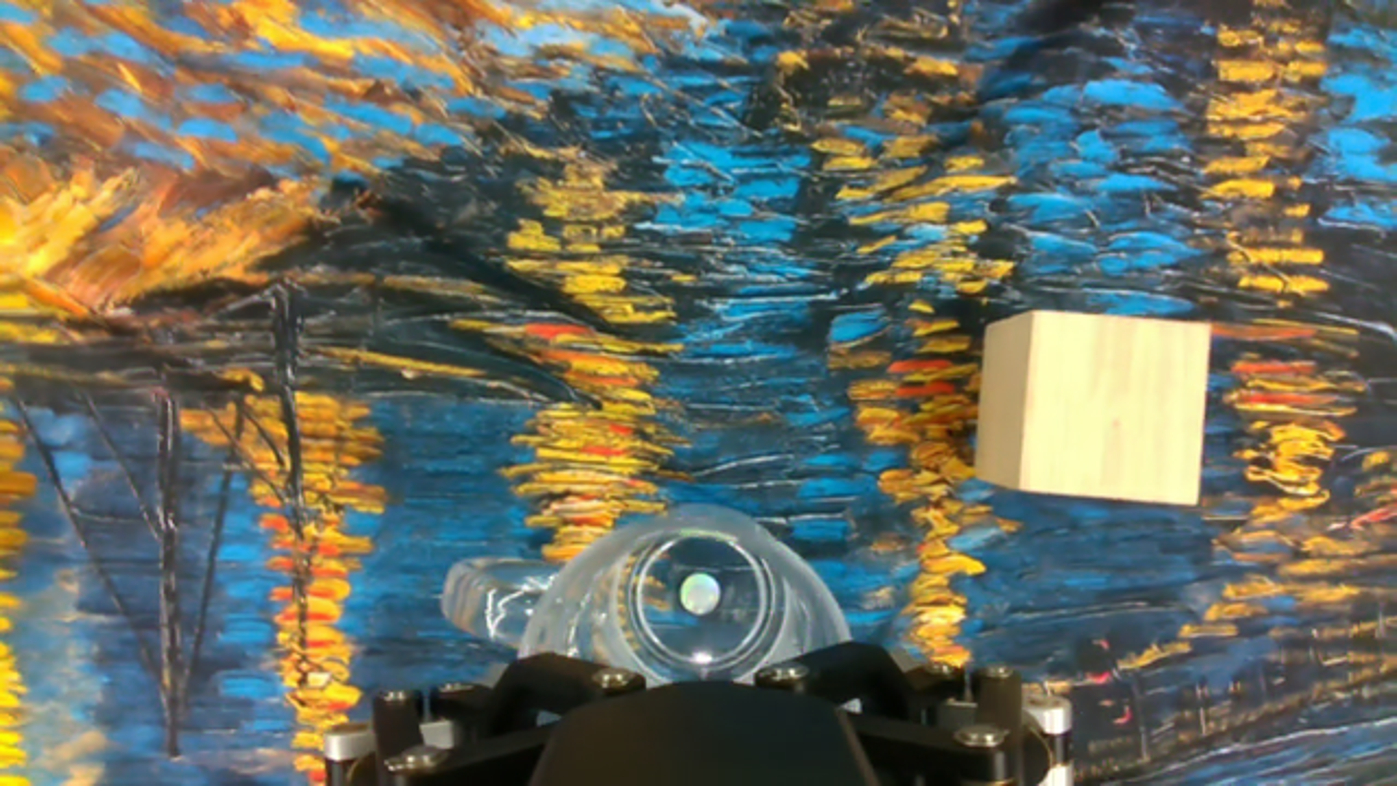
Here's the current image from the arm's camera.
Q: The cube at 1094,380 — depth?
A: 33.2 centimeters
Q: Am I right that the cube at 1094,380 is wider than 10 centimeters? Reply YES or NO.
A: NO
